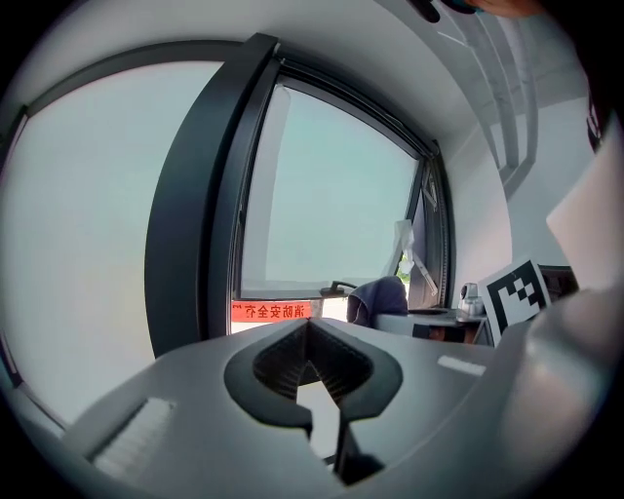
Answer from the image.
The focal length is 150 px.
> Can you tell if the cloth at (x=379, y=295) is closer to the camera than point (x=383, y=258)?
yes
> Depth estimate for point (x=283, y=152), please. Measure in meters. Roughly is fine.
about 0.42 meters
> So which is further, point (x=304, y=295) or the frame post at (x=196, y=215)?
point (x=304, y=295)
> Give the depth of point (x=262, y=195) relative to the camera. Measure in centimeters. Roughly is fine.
about 44 centimeters
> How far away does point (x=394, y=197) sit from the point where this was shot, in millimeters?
about 655 millimeters
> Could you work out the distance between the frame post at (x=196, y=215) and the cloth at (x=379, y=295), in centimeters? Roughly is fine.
about 26 centimeters
